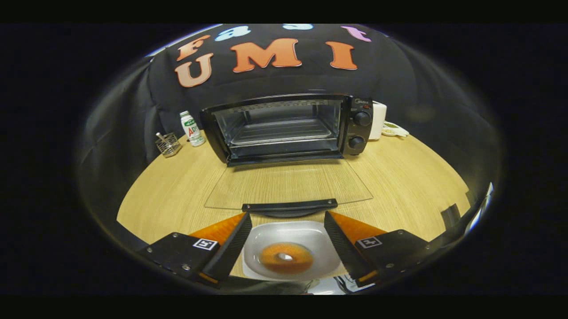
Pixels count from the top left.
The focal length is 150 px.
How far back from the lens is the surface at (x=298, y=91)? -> ~76.6 cm.
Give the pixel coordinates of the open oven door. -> (x=288, y=183)
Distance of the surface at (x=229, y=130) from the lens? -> ~33.8 cm.
